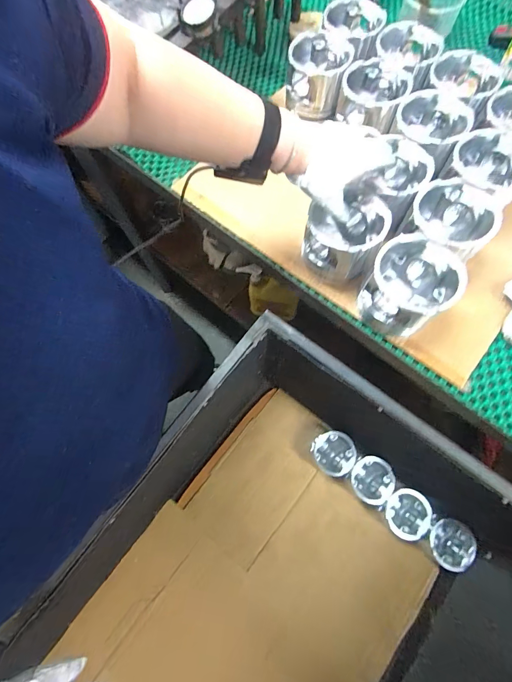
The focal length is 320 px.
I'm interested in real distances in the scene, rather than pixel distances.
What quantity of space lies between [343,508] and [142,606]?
0.675 m

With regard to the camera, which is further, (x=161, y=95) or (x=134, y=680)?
(x=134, y=680)

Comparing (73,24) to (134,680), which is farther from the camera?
(134,680)

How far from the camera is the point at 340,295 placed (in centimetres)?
52.5

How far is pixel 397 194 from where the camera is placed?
1.537 ft

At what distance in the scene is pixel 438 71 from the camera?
0.583m

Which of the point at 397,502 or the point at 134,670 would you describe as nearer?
the point at 397,502

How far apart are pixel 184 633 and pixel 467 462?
4.037ft

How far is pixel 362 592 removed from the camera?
102.3 cm

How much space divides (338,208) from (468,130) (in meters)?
0.273

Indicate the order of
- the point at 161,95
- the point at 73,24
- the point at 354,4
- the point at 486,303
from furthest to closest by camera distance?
1. the point at 354,4
2. the point at 486,303
3. the point at 161,95
4. the point at 73,24

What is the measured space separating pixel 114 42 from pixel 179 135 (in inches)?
3.42

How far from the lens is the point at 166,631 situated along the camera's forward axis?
3.963ft

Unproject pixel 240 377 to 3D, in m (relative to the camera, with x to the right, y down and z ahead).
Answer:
(-0.054, 0.123, 1.105)

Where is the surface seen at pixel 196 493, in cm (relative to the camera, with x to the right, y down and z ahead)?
(-18.8, 47.7, 102.2)

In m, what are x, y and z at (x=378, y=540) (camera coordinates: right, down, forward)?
(0.381, 0.623, 1.027)

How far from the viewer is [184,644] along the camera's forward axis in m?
1.161

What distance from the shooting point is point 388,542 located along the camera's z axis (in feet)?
3.303

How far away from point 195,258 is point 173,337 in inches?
13.21

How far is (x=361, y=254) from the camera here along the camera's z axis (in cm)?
44.8

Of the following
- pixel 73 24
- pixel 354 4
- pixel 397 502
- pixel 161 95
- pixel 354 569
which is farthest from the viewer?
pixel 354 569

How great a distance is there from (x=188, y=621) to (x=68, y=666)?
104.1 cm

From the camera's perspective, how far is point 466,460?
55.6 cm
